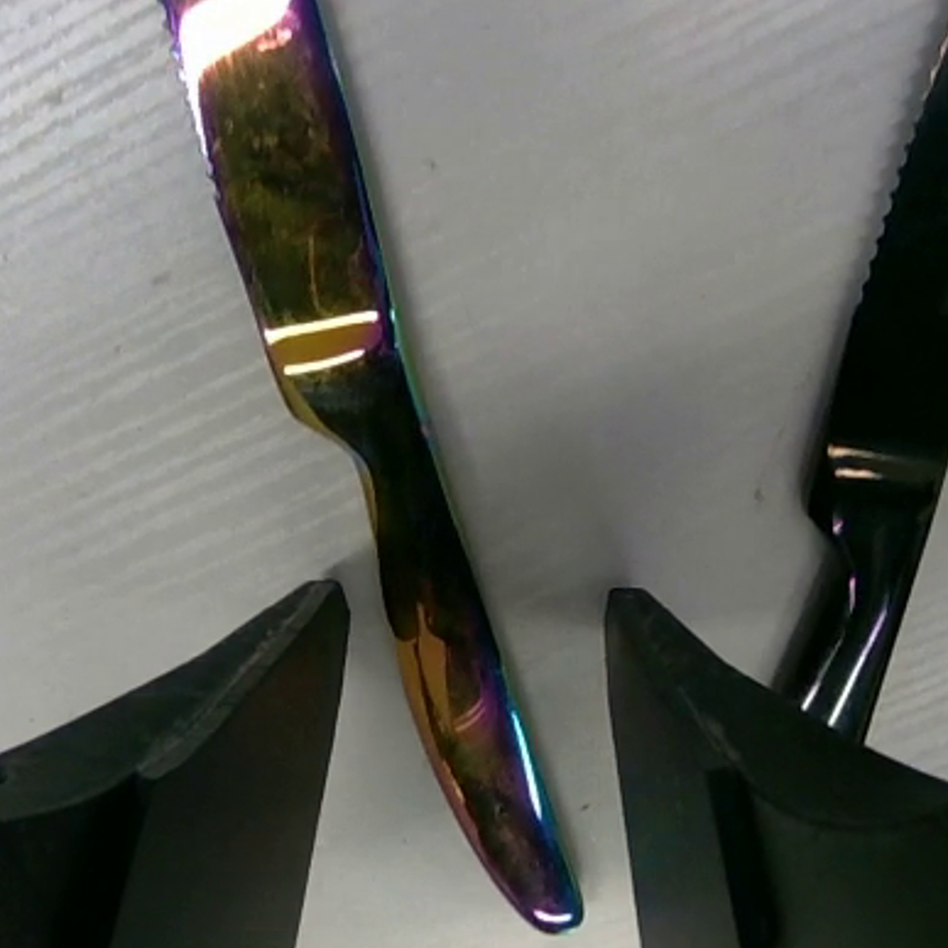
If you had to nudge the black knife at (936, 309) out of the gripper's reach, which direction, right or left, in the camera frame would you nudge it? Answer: Right.
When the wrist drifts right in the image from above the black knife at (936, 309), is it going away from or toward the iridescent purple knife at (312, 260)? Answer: Away from.
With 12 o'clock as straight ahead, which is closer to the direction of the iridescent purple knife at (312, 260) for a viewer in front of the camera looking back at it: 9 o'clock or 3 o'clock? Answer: 3 o'clock.
